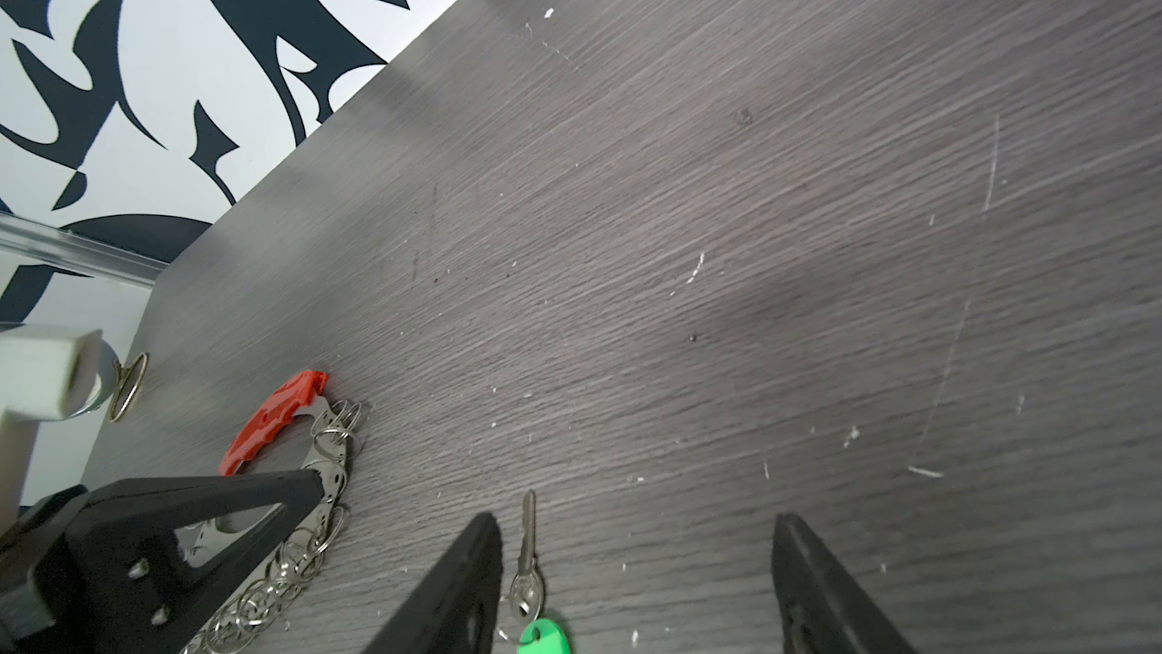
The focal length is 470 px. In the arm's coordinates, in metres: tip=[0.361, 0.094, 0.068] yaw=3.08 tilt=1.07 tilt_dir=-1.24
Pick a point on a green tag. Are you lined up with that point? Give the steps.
Green tag: at (543, 645)
Where the gripper would land if lowered straight down: (741, 533)
Offset right in the image: about -0.071 m
Offset up in the image: about -0.030 m
Image right, in the arm's axes = (cos(yaw), sin(yaw)) = (cos(3.08), sin(3.08)) = (-0.998, 0.062)
Image up, in the arm's axes = (-sin(yaw), cos(yaw)) = (-0.062, -0.998)
Move = offset right * image right + offset up * image up = -0.071 * (-0.998, 0.062) + (-0.030) * (-0.062, -0.998) = (0.073, 0.026) m
New position = tip + move = (0.361, 0.094) + (0.073, 0.026) = (0.434, 0.120) m
Distance to move = sqrt(0.073^2 + 0.026^2) = 0.077 m
Lined up (within 0.02 m)? 0.077 >= 0.02, so no
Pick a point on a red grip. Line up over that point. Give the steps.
Red grip: at (293, 396)
Where the gripper would land if lowered straight down: (741, 533)
Offset right in the image: about -0.288 m
Offset up in the image: about 0.072 m
Image right, in the arm's axes = (cos(yaw), sin(yaw)) = (cos(3.08), sin(3.08)) = (-0.998, 0.062)
Image up, in the arm's axes = (-sin(yaw), cos(yaw)) = (-0.062, -0.998)
Move = offset right * image right + offset up * image up = -0.288 * (-0.998, 0.062) + 0.072 * (-0.062, -0.998) = (0.283, -0.090) m
New position = tip + move = (0.361, 0.094) + (0.283, -0.090) = (0.644, 0.004) m
Distance to move = sqrt(0.283^2 + (-0.090)^2) = 0.297 m
Lined up to begin with (within 0.02 m)? 0.297 >= 0.02, so no
